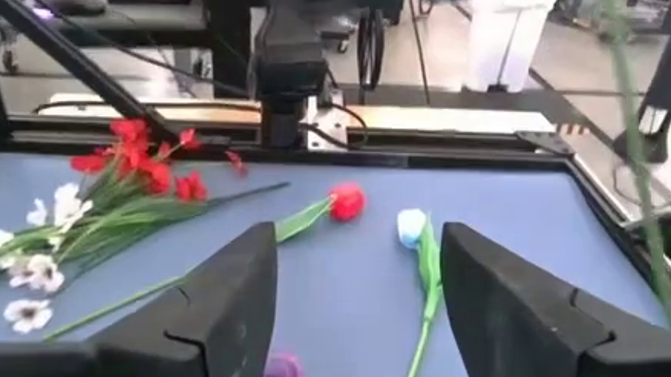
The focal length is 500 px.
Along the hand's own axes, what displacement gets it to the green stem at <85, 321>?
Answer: left by 7.8 inches; down by 8.2 inches; forward by 9.2 inches
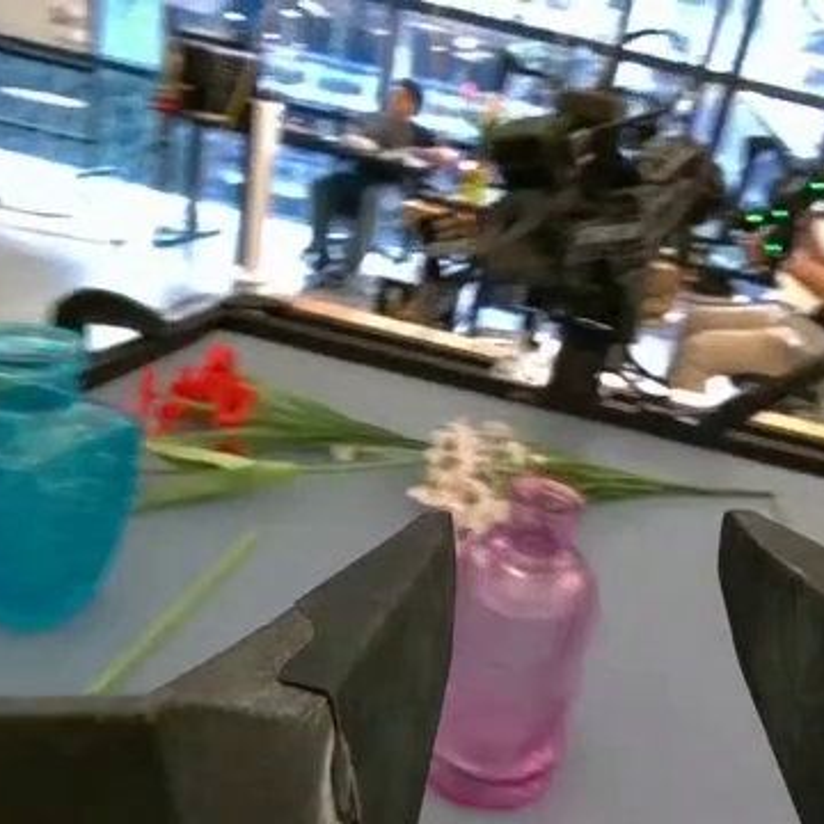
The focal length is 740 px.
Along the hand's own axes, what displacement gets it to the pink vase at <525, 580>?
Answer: left by 0.3 inches; down by 3.8 inches; forward by 5.7 inches
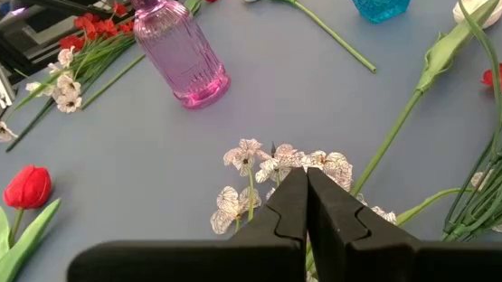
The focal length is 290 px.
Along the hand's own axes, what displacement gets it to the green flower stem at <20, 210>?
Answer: left by 10.9 inches; down by 4.9 inches; forward by 6.0 inches
